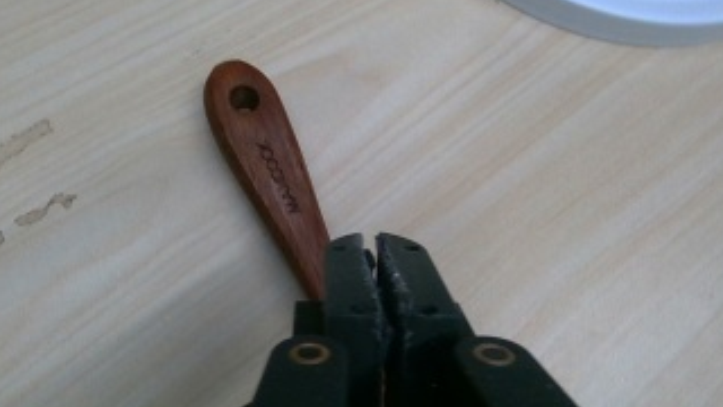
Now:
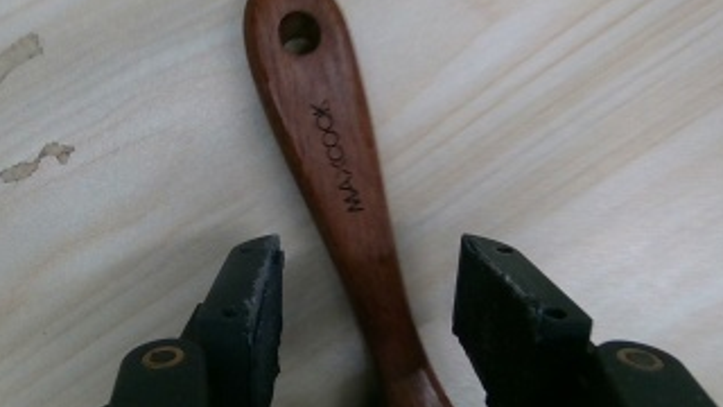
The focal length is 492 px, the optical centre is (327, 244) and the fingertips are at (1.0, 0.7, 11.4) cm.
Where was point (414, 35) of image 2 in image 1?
[327, 100]
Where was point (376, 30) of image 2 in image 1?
[299, 100]
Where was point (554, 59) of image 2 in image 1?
[429, 109]
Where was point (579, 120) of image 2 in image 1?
[455, 147]
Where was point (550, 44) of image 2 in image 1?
[424, 99]
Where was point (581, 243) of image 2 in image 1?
[472, 232]
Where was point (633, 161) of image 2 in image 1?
[498, 171]
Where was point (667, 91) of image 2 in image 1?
[512, 123]
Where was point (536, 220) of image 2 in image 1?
[436, 218]
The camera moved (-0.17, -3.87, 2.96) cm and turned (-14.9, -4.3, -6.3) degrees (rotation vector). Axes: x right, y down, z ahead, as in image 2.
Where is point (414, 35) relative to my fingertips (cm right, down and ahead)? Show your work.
In image 1: (327, 100)
Lens distortion: small
With the camera's turn undone = (327, 100) rotated by (14.9, 4.3, 6.3) degrees = (392, -52)
Disparity in y = -52 - 35 = -87 px
Pixels from centre = -52 - 244 = -296 px
Depth = (focal length · move down - pixels from centre · move ahead) / disparity = (492 · (-3.87) - (-296) · 2.96) / (-87) = (-1904.04 - (-876.16)) / (-87) = -1027.88 / (-87) = 11.8 cm
Right of the camera = (x - centre x) · depth / focal length = (414 - 327) · 11.8 / 492 = 2.1 cm
Down from the camera = (y - centre y) · depth / focal length = (35 - 244) · 11.8 / 492 = -5.0 cm
Offset = (right, down, depth) - fingertips = (2.1, -5.0, 11.8) - (1.0, 0.7, 11.4) = (1.1, -5.7, 0.4) cm
Would the fingertips close on that exact spot? no
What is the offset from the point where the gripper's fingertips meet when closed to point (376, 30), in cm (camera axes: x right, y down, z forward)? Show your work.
In image 1: (299, 100)
Lens distortion: small
With the camera's turn undone = (299, 100) rotated by (14.9, 4.3, 6.3) degrees = (361, -54)
Disparity in y = -54 - 30 = -84 px
Pixels from centre = -54 - 244 = -298 px
Depth = (focal length · move down - pixels from centre · move ahead) / disparity = (492 · (-3.87) - (-298) · 2.96) / (-84) = (-1904.04 - (-882.08)) / (-84) = -1021.96 / (-84) = 12.2 cm
Right of the camera = (x - centre x) · depth / focal length = (376 - 327) · 12.2 / 492 = 1.2 cm
Down from the camera = (y - centre y) · depth / focal length = (30 - 244) · 12.2 / 492 = -5.3 cm
Offset = (right, down, depth) - fingertips = (1.2, -5.3, 12.2) - (1.0, 0.7, 11.4) = (0.2, -6.0, 0.8) cm
Would the fingertips close on that exact spot? no
